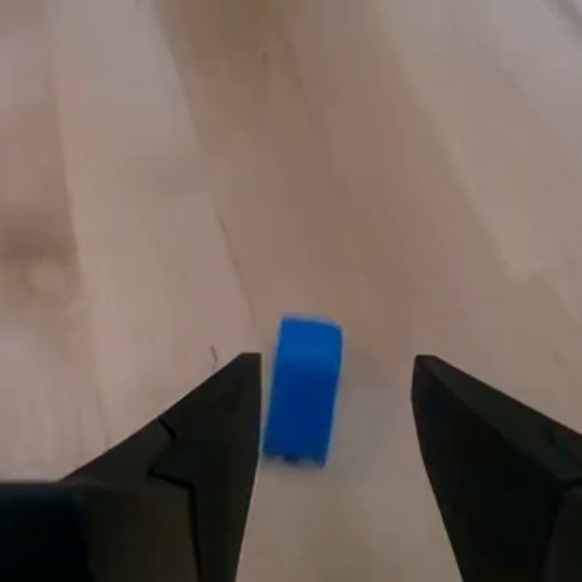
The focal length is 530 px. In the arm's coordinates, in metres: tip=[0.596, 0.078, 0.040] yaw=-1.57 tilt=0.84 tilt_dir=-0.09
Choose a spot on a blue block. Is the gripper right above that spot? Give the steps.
Blue block: pixel (307, 356)
Where the gripper would land: (324, 416)
Gap right in the picture ≈ -0.004 m
Gap up in the picture ≈ 0.014 m
Picture right, in the arm's axes = (cos(yaw), sin(yaw)) = (cos(-1.57), sin(-1.57)) = (0.001, -1.000)
Picture up, in the arm's axes = (-sin(yaw), cos(yaw)) = (1.000, 0.001)
Move = gap right × picture right + gap up × picture up = -0.004 × (0.001, -1.000) + 0.014 × (1.000, 0.001) = (0.014, 0.004) m
New position = tip + move = (0.596, 0.078) + (0.014, 0.004) = (0.610, 0.082) m
Length of the move = √(0.014² + 0.004²) = 0.015 m
Lined up (within 0.02 m)? 0.015 < 0.02, so yes
